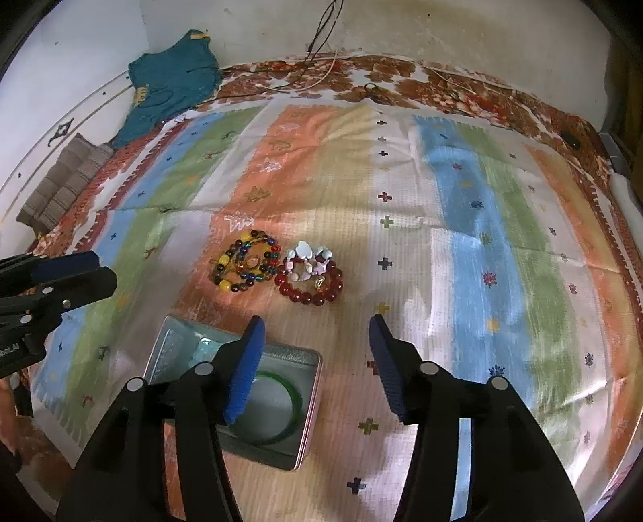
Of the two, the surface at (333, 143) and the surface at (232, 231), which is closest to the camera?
the surface at (232, 231)
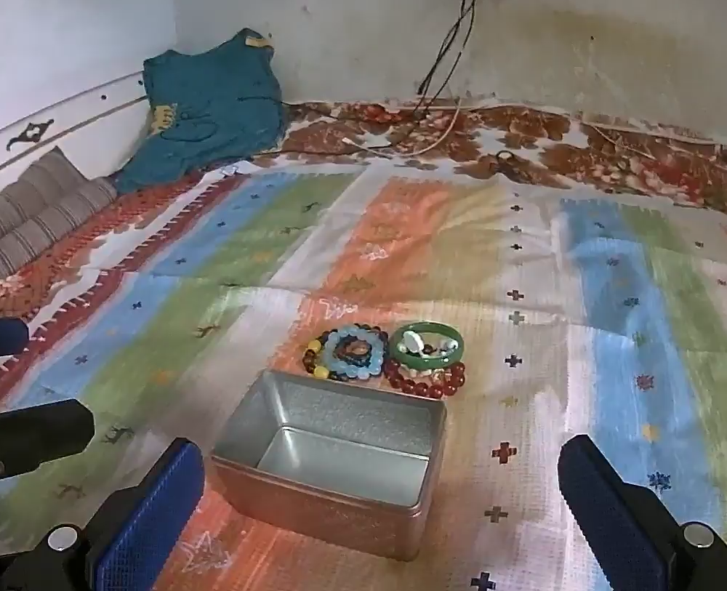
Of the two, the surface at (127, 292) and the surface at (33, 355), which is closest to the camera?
the surface at (33, 355)
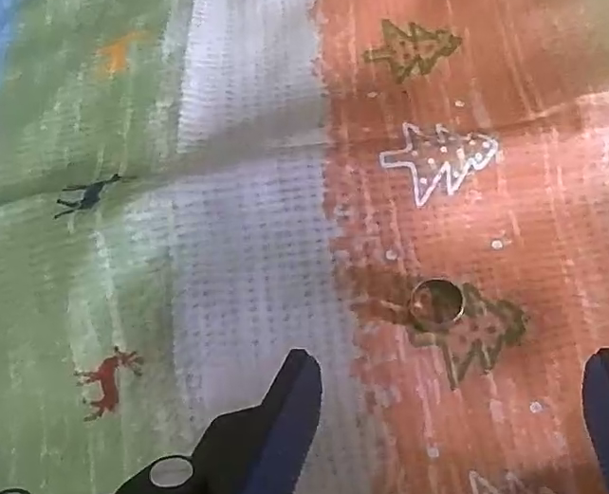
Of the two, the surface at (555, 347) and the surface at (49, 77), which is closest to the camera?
the surface at (555, 347)
